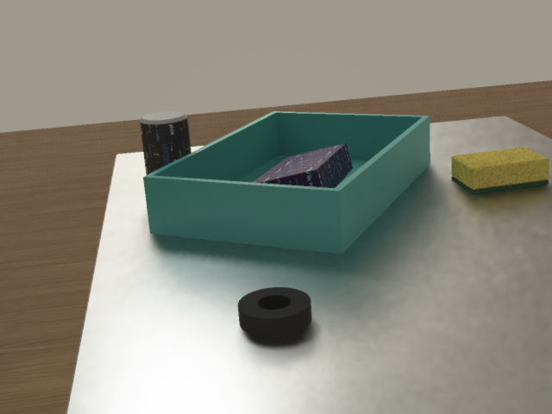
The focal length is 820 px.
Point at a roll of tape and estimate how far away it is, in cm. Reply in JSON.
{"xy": [274, 311], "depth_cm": 76.2}
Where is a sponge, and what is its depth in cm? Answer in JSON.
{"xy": [499, 170], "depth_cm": 110.2}
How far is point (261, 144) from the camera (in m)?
1.296
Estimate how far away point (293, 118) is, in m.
1.324
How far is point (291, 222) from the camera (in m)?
0.951
